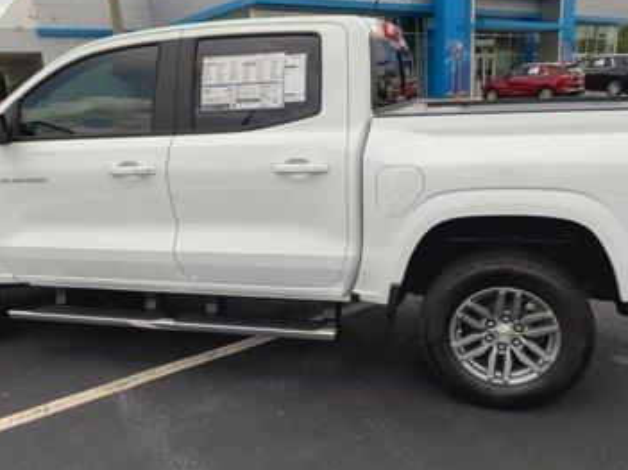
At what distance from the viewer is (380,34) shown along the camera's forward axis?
3.43 metres

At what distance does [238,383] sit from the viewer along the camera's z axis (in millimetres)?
3541

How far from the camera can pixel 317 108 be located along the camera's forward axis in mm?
3115

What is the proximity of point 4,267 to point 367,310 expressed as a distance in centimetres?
244

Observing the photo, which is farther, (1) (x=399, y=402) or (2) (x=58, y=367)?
(2) (x=58, y=367)

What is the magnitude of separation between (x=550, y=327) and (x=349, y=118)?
1.45 meters

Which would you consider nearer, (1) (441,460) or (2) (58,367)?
(1) (441,460)

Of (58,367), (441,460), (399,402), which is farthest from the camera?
(58,367)

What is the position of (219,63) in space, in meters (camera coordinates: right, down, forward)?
(-0.51, -0.93, 3.33)

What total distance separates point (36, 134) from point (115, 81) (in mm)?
576

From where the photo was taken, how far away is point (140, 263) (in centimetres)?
352

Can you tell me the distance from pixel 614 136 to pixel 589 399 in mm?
1408

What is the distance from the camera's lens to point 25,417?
332 cm

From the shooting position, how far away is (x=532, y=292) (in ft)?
9.50

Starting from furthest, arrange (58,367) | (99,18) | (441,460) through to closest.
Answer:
(99,18) → (58,367) → (441,460)

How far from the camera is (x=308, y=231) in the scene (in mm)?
3166

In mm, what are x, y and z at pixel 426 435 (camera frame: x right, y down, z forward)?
(550, 973, 2913)

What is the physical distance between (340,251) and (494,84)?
950 inches

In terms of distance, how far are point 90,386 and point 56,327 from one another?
3.62 feet

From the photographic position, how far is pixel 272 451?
9.42 feet

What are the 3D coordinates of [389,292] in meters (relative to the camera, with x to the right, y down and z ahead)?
(0.39, 0.29, 3.08)

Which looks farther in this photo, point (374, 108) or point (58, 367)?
point (58, 367)

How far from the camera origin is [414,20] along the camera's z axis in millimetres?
30765
